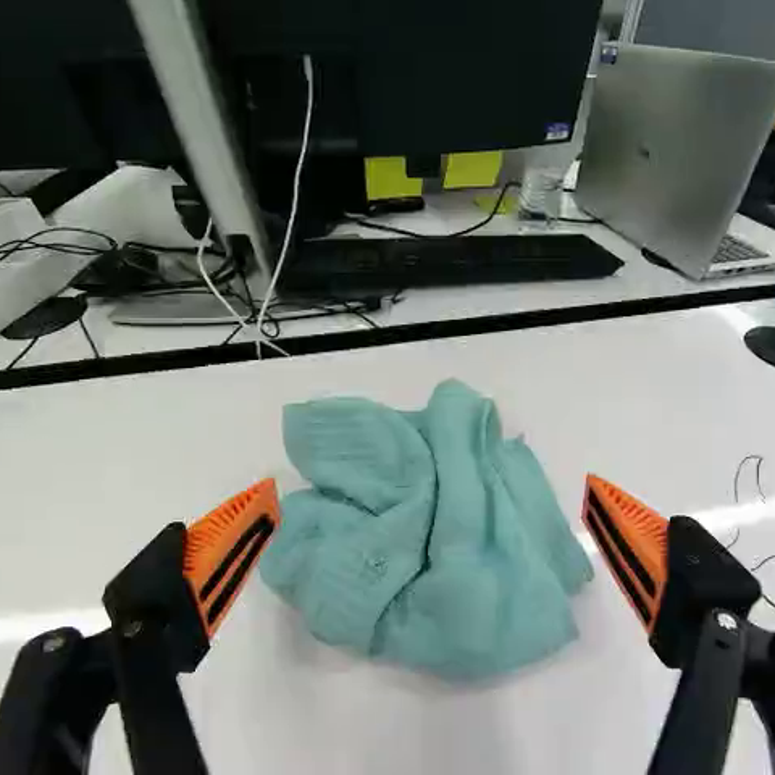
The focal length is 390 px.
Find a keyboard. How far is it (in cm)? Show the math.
Location: (338, 267)
Endpoints: (282, 268), (620, 260)
Apparent size = √((620 - 282)² + (268 - 260)²) = 338 px
Real size ≈ 42.5 cm
Distance = focal length · real size / apparent size = 390 · 42.5 / 338 = 49.0 cm
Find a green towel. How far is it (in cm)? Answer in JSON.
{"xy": [431, 556], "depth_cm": 22.9}
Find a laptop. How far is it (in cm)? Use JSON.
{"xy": [678, 120], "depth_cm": 45.9}
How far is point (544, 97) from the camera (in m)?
0.435
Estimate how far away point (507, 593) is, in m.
0.221
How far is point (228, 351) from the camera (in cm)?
41.2
